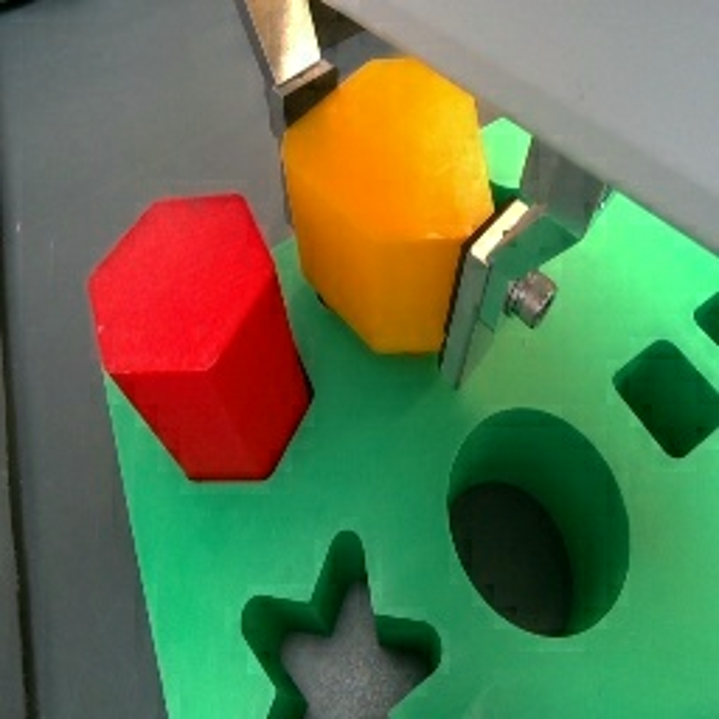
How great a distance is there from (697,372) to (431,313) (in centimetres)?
9.5

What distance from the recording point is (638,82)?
2.13 inches

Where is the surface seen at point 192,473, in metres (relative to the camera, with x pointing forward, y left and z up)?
(0.141, 0.051, -0.027)

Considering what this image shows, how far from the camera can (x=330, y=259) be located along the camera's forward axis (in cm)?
13.7

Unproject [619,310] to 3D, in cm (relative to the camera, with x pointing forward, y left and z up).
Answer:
(15.9, -9.7, 1.4)

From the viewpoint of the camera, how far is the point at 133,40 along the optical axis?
0.37m

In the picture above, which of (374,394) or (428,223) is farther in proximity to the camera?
(374,394)

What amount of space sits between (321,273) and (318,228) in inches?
0.58

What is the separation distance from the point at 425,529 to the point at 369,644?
0.135 ft

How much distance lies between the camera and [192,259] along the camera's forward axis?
0.12 metres

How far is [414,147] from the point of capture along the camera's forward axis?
131 mm

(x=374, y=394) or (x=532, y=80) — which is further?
(x=374, y=394)

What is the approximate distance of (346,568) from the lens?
0.15 m

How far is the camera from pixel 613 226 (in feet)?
0.58

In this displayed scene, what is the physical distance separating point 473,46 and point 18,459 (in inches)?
9.27

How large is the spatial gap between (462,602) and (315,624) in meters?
0.05

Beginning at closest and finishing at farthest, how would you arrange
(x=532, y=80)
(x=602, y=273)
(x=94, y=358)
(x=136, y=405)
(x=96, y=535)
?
(x=532, y=80) < (x=136, y=405) < (x=602, y=273) < (x=96, y=535) < (x=94, y=358)

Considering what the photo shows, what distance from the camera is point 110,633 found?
0.570ft

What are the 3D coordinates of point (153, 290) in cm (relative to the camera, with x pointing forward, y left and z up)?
(11.2, 5.1, 1.4)

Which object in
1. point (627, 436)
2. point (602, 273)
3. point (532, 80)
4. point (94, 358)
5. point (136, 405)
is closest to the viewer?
point (532, 80)

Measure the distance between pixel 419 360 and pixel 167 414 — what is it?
84mm

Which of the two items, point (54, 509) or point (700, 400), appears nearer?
point (700, 400)

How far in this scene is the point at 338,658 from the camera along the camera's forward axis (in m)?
0.15
